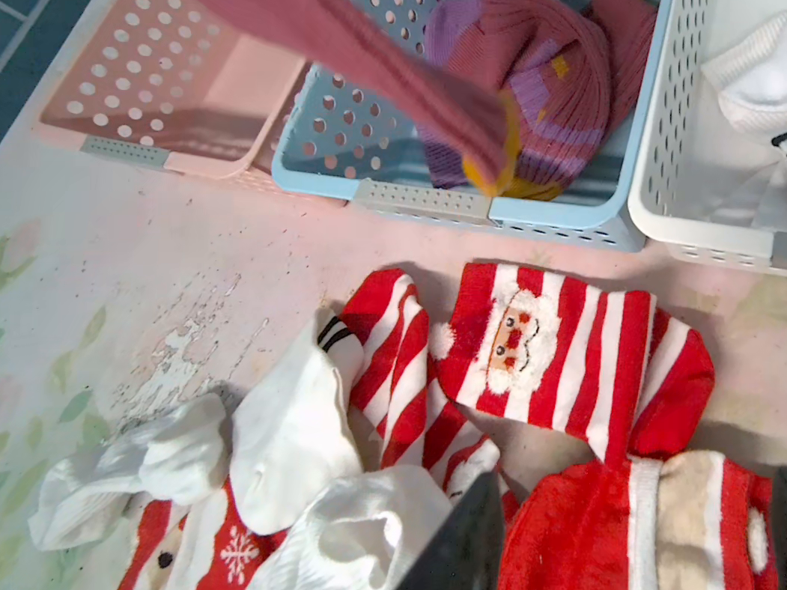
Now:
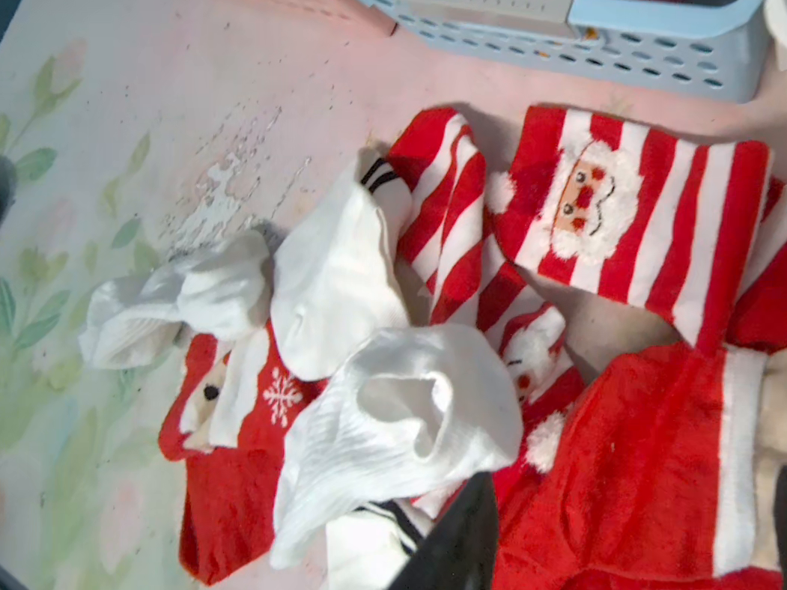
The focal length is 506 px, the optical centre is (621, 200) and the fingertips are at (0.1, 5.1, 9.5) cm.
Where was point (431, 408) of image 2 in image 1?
[383, 544]
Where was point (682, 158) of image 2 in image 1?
[590, 301]
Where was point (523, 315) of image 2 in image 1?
[463, 449]
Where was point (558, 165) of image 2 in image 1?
[491, 312]
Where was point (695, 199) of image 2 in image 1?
[600, 338]
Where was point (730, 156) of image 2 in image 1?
[622, 303]
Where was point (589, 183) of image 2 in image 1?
[517, 326]
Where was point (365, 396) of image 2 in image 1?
[325, 541]
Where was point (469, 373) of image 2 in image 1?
[416, 509]
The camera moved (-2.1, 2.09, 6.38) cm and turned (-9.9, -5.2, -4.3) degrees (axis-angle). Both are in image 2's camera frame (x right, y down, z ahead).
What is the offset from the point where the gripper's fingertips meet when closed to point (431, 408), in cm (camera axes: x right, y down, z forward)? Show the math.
Same point in image 1: (383, 544)
Lens distortion: small
Without the rotation = (383, 544) rotated by (9.9, 5.2, 4.3) degrees = (436, 405)
Shift in x = 436 − 431 = 5 px, too small to triangulate
Estimated depth ≈ 18.5 cm
Right of the camera ≈ -7.0 cm
Down from the camera ≈ 7.1 cm
Offset = (right, down, depth) − fingertips = (-7.0, 7.1, 18.5) − (0.1, 5.1, 9.5) = (-7.1, 2.0, 9.0) cm
Between the fingers? no
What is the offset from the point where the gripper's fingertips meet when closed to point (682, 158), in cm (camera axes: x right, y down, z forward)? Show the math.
Same point in image 1: (590, 301)
Lens distortion: small, but non-square pixels can throw off triangulation
Estimated depth ≈ 23.5 cm
Right of the camera ≈ 2.8 cm
Down from the camera ≈ -1.8 cm
Offset = (right, down, depth) − fingertips = (2.8, -1.8, 23.5) − (0.1, 5.1, 9.5) = (2.7, -6.9, 14.0) cm
Between the fingers? no
